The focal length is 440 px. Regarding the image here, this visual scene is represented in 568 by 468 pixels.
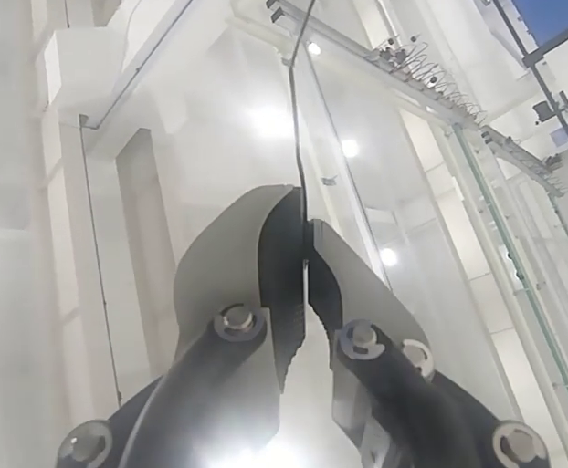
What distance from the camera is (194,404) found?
76 mm

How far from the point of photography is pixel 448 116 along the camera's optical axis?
5532 millimetres

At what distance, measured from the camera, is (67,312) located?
4663mm

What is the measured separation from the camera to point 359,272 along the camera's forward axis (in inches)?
4.11

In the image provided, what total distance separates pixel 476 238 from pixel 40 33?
19.801 feet

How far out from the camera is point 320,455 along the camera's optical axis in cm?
417.0

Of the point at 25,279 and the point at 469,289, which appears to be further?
the point at 469,289

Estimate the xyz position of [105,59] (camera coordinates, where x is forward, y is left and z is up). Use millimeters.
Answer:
(5250, 2133, 2082)

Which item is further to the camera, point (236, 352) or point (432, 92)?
point (432, 92)

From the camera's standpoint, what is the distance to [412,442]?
70 millimetres

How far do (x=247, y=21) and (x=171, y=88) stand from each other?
1.27m

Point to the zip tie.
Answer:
[300,168]

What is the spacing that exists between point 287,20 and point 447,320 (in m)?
3.88

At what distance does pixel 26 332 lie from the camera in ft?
14.49

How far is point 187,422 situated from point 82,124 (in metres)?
6.43

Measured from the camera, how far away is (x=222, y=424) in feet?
0.25

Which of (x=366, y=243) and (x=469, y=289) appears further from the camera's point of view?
(x=469, y=289)

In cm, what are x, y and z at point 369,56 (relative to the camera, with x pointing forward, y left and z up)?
(528.4, -104.8, 218.8)
